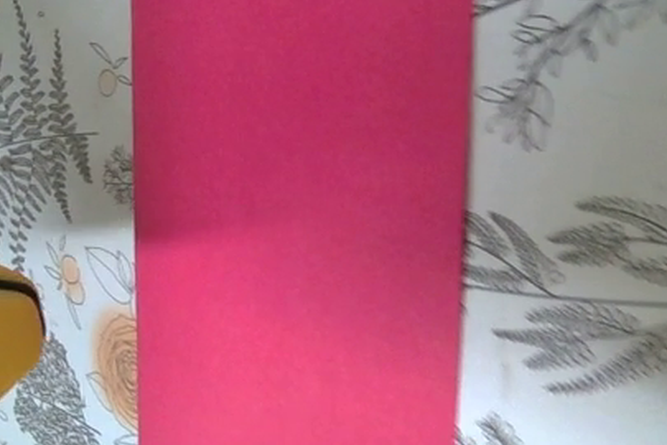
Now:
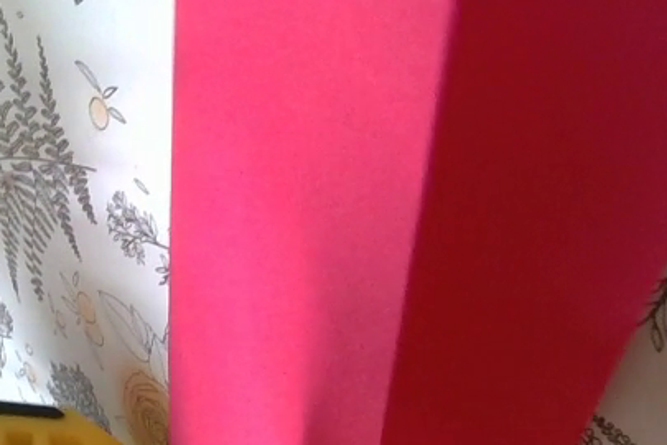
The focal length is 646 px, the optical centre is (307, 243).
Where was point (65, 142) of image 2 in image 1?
[69, 116]
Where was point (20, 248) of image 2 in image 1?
[5, 230]
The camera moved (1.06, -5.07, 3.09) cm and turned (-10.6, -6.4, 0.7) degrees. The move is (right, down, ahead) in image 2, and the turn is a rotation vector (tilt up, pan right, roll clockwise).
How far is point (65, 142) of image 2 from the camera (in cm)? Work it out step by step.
Match in image 1: (69, 116)
Lens distortion: small
Without the rotation = (69, 116) rotated by (10.6, 6.4, -0.7) degrees = (135, -5)
Disparity in y = -5 - 142 = -147 px
Pixels from centre = -5 - 243 = -248 px
Depth = (focal length · move down - pixels from centre · move ahead) / disparity = (646 · (-5.07) - (-248) · 3.09) / (-147) = (-3275.22 - (-766.32)) / (-147) = -2508.9 / (-147) = 17.1 cm
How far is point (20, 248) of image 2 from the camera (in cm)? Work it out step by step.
Match in image 1: (5, 230)
Lens distortion: small
Without the rotation = (5, 230) rotated by (10.6, 6.4, -0.7) degrees = (83, 115)
Disparity in y = 115 - 248 = -133 px
Pixels from centre = 115 - 243 = -128 px
Depth = (focal length · move down - pixels from centre · move ahead) / disparity = (646 · (-5.07) - (-128) · 3.09) / (-133) = (-3275.22 - (-395.52)) / (-133) = -2879.7 / (-133) = 21.7 cm
